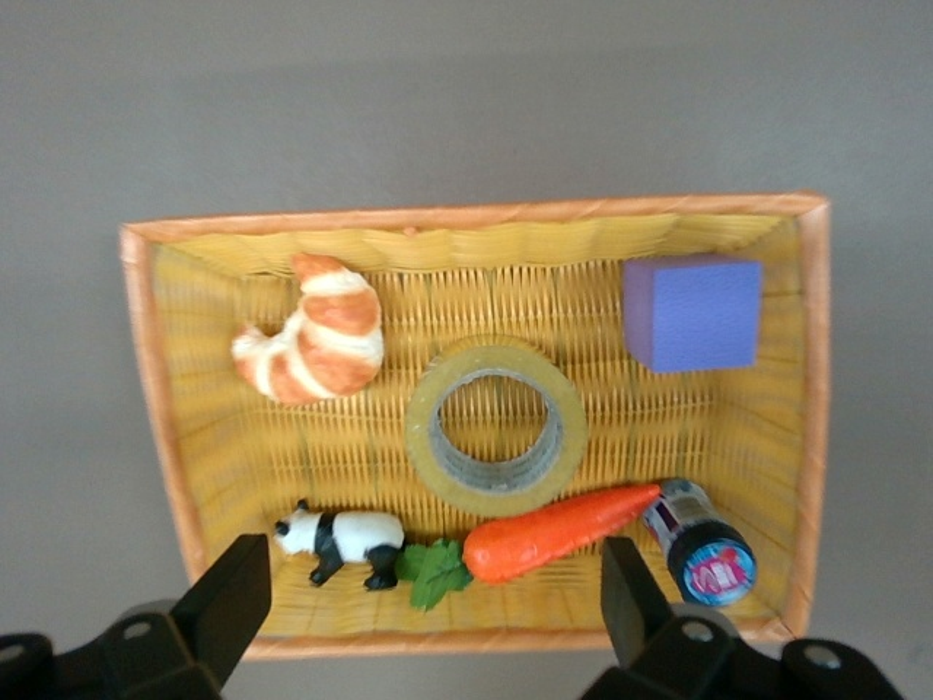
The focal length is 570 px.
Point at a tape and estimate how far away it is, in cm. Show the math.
Position in the image: (510, 487)
Opposite edges: (418, 383), (574, 472)
Size in the image = √((574 - 418)² + (472 - 383)²) = 180 px
True size ≈ 11.3 cm
Depth = focal length · true size / size in the image = 570 · 11.3 / 180 = 35.8 cm
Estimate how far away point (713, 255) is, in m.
0.34
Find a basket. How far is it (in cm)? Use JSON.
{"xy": [529, 273], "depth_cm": 37.9}
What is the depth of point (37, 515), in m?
0.42
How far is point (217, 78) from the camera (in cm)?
35.4
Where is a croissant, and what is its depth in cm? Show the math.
Position in the image: (325, 356)
Opposite edges: (273, 400), (362, 277)
Size in the image = √((362 - 273)² + (400 - 277)²) = 152 px
True size ≈ 9.5 cm
Depth = focal length · true size / size in the image = 570 · 9.5 / 152 = 35.6 cm
